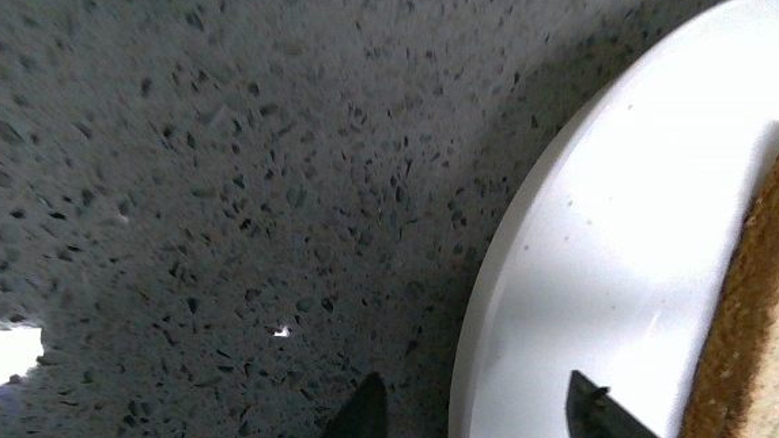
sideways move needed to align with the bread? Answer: My estimate is 8.0 centimeters to the right.
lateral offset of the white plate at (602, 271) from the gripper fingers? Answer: Close to 3.2 centimeters to the right.
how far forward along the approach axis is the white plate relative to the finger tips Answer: Roughly 3.0 centimeters ahead of the tips.
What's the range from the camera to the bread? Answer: Its depth is about 13.9 centimeters.
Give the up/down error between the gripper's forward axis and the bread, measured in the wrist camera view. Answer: Estimate: 3.4 centimeters down.
